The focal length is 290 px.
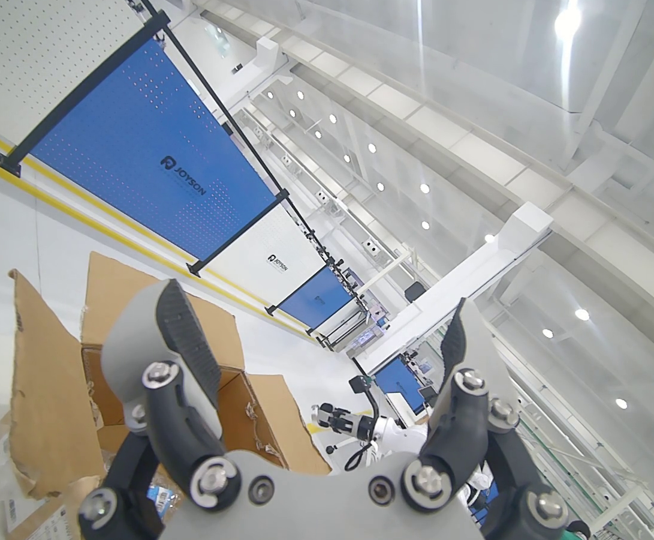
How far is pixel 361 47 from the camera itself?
371.86 inches

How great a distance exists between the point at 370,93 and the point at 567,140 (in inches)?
228.27

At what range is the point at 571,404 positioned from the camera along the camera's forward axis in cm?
799.9

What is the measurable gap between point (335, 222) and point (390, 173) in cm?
258.9

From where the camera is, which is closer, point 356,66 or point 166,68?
point 166,68

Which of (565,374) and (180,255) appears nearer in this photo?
(180,255)

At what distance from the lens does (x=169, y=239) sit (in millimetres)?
2384

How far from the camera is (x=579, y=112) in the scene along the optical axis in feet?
19.286

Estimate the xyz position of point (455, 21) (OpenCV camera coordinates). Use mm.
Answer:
(2993, -5815, 6689)

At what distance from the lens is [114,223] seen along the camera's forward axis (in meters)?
2.014

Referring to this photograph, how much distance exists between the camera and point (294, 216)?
9.820 feet

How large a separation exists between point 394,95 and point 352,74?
1919mm

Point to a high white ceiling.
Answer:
[475, 117]

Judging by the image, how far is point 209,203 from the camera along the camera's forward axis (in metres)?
2.371

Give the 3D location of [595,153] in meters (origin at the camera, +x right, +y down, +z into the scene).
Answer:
(6.106, -2.660, 6.316)

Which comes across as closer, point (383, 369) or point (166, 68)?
point (166, 68)

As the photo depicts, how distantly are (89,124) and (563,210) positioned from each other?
27.541 ft

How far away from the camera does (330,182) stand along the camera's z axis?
37.535 ft
